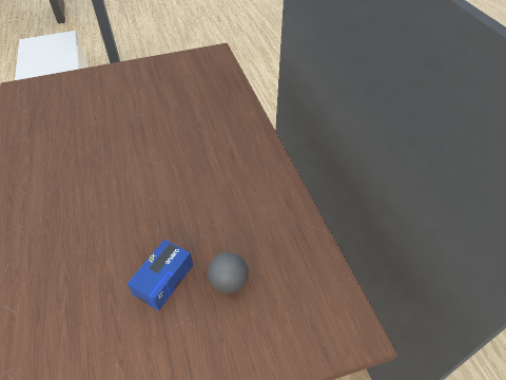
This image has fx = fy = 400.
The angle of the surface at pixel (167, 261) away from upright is 90°.
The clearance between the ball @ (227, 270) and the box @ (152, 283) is 4.0 cm.
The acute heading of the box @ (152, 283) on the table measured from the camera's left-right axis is 61°.
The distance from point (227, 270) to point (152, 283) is 12.7 cm.
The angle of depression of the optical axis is 49°.
